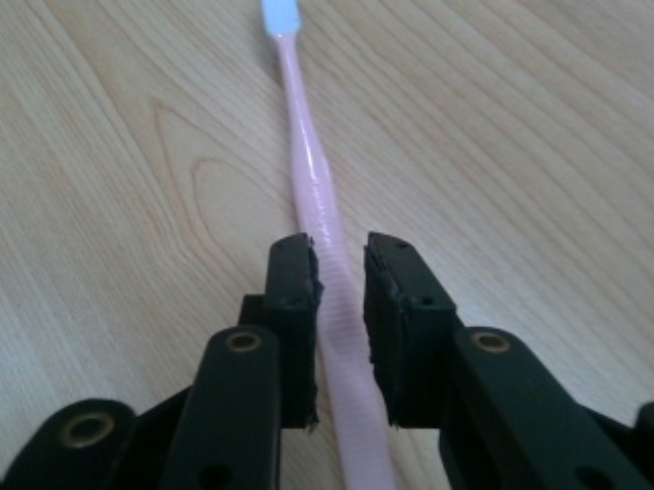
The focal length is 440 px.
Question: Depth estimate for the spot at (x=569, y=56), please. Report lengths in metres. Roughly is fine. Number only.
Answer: 0.16

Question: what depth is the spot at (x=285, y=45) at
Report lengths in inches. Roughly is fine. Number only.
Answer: 6

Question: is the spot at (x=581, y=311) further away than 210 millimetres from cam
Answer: no

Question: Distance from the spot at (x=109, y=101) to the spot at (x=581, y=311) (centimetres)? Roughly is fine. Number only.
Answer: 17

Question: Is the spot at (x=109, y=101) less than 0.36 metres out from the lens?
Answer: yes

